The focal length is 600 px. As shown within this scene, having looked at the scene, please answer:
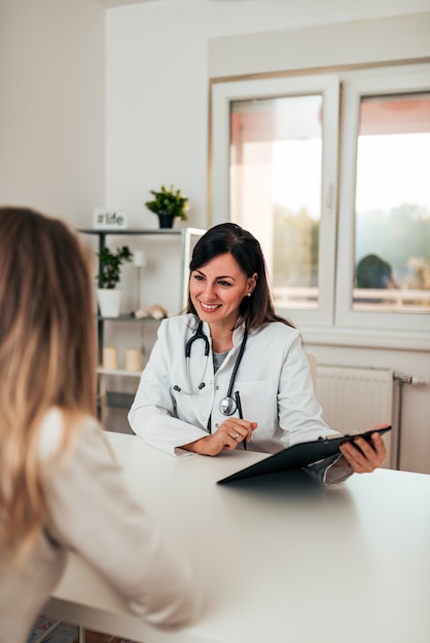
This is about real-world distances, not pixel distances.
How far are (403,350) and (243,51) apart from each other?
1.70 meters

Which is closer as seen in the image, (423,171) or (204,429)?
(204,429)

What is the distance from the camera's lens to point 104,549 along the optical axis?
625 mm

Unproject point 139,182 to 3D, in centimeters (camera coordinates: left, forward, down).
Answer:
(42, 334, -78)

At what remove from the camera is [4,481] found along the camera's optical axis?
1.99ft

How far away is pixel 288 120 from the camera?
312 centimetres

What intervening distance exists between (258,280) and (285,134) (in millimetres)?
1567

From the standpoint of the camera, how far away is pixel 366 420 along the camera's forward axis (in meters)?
2.86

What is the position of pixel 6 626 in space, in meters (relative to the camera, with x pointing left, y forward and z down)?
(0.23, 0.65, 0.33)

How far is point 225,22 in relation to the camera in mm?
3076

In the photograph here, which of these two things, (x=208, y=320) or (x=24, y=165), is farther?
(x=24, y=165)

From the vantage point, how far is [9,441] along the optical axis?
0.60m

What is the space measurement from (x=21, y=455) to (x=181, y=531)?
1.64 ft

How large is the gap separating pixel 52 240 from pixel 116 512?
0.99 ft

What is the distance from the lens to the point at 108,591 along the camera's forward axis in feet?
2.75

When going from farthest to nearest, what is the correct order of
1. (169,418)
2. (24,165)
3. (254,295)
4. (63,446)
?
(24,165) → (254,295) → (169,418) → (63,446)

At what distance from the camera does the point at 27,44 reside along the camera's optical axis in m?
2.73

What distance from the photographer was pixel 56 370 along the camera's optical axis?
633 millimetres

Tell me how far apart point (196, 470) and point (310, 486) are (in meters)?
0.25

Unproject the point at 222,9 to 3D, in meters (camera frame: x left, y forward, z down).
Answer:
(-0.04, 3.07, -1.61)

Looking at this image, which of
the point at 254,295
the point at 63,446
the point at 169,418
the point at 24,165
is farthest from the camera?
the point at 24,165

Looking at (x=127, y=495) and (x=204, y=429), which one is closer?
(x=127, y=495)

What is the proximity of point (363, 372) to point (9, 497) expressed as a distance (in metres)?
2.42
